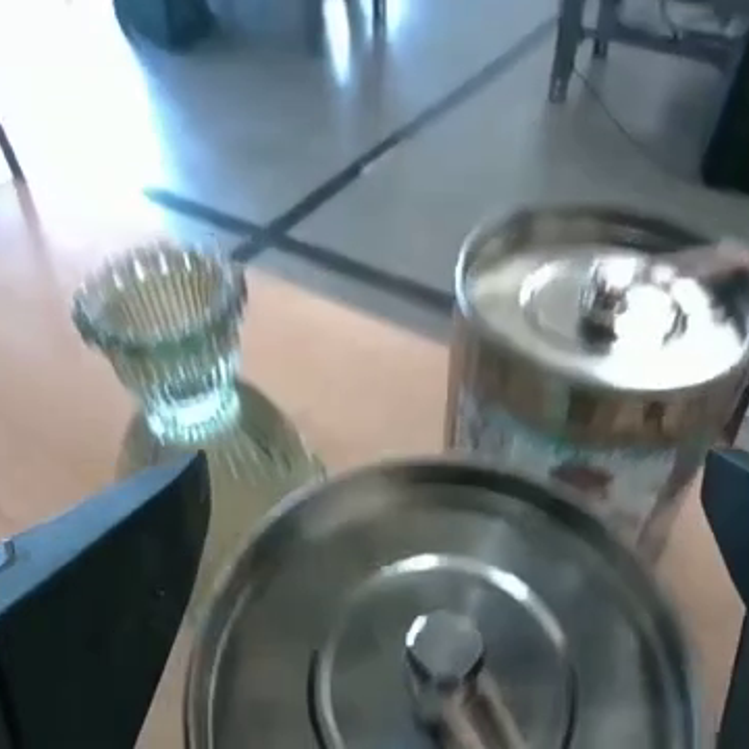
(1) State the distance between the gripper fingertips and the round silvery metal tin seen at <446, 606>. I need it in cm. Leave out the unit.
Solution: 1.9
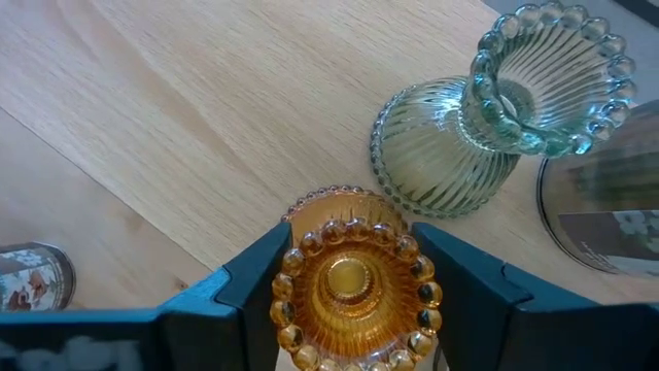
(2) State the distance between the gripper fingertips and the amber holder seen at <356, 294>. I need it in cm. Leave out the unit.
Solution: 3.1
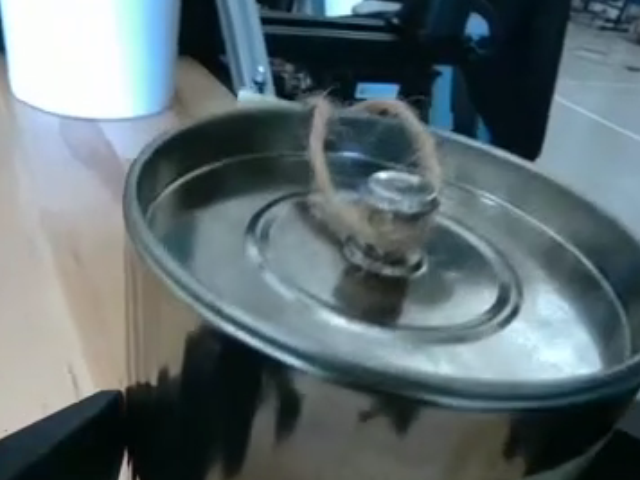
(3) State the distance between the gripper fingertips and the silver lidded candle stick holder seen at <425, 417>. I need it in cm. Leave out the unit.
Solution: 4.9
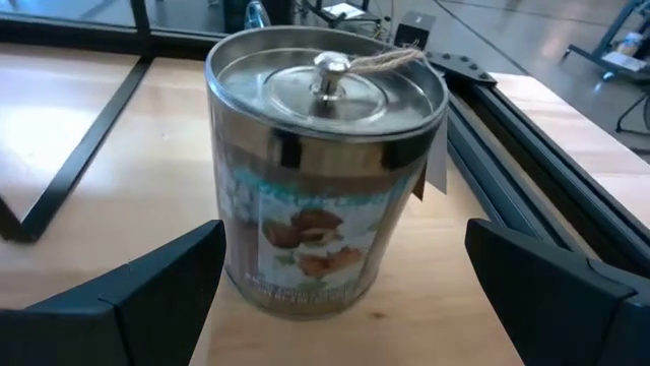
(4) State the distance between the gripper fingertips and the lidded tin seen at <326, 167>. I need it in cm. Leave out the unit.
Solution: 3.4
